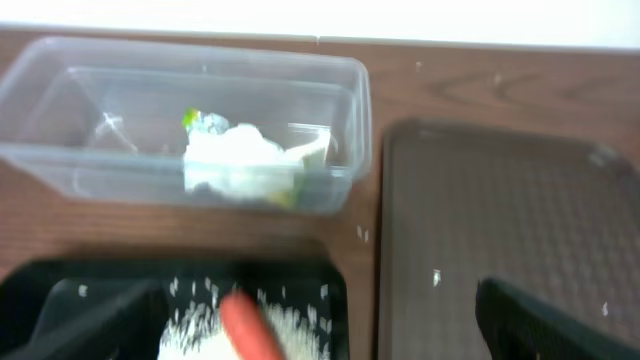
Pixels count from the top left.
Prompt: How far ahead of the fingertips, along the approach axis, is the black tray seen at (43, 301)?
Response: About 133 millimeters.

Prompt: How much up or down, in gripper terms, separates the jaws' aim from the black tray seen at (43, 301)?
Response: Go 145 millimeters down.

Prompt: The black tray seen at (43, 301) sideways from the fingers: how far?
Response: 241 millimeters left to line up with the black tray seen at (43, 301).

